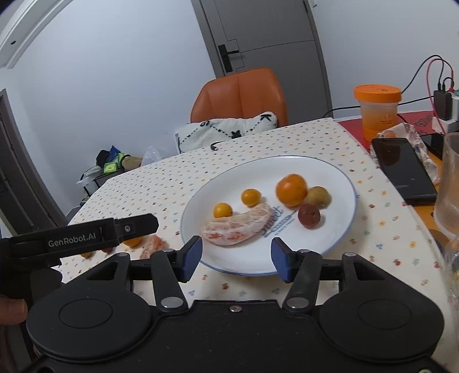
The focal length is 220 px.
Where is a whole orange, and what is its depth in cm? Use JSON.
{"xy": [290, 189], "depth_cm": 25.0}
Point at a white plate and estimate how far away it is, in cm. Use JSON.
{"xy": [247, 258], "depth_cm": 22.2}
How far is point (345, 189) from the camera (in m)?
0.223
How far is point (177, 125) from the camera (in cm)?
175.6
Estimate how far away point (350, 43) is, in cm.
91.2
